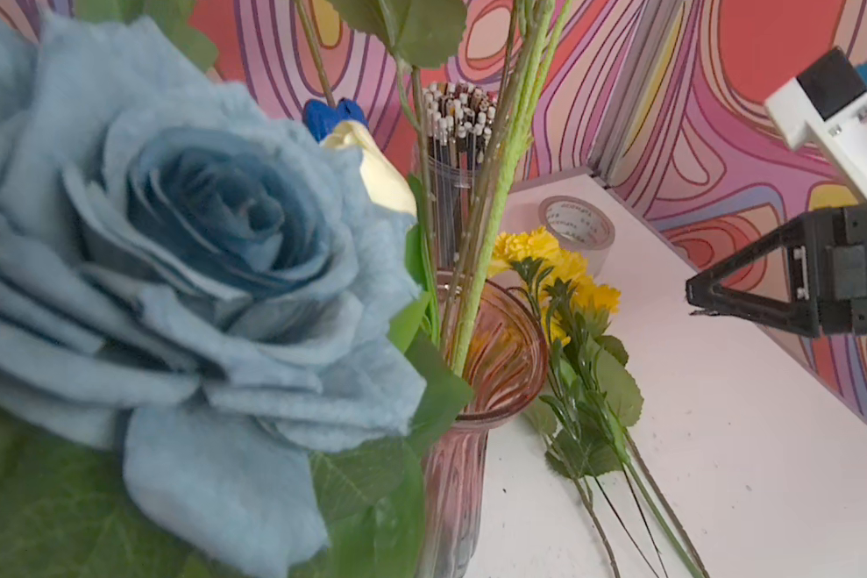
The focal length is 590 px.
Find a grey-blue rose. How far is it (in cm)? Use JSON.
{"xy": [148, 257], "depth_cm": 8.6}
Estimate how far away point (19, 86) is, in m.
0.096
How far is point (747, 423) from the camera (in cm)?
62.3
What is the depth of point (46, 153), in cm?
8.6
